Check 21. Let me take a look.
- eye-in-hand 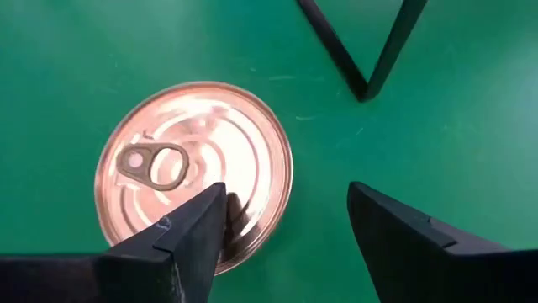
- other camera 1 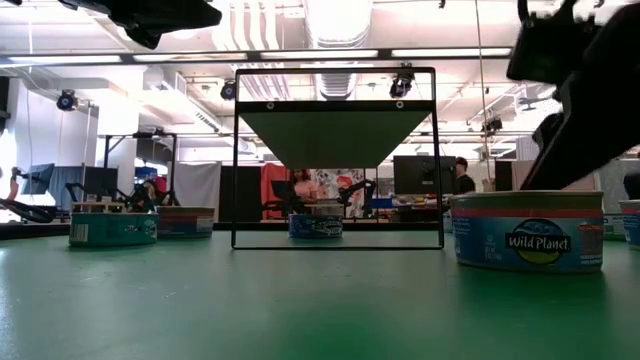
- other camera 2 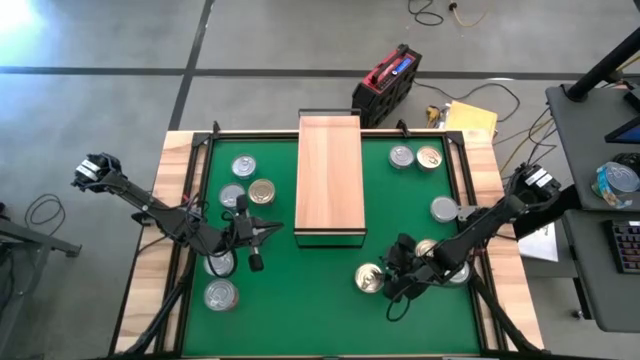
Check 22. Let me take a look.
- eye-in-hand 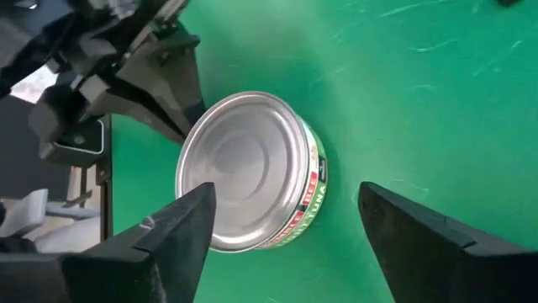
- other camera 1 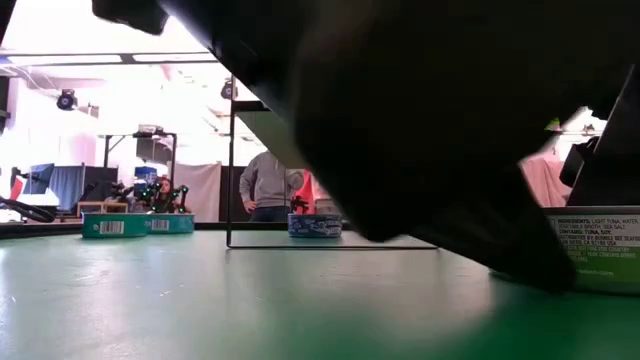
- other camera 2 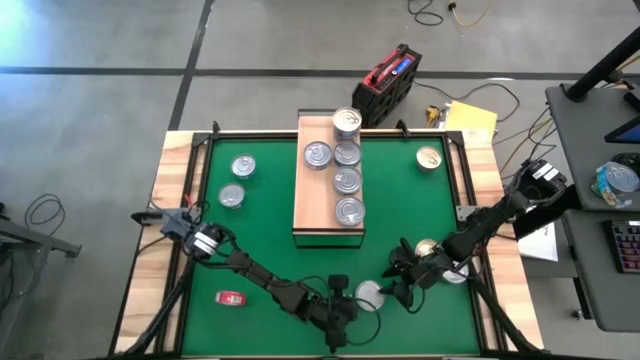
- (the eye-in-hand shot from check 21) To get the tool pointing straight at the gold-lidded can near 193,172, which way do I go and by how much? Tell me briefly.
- 4.4 centimeters to the left and 0.3 centimeters up should do it.
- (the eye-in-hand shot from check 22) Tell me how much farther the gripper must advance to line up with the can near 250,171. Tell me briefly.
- Roughly 2.9 centimeters ahead of the tips.
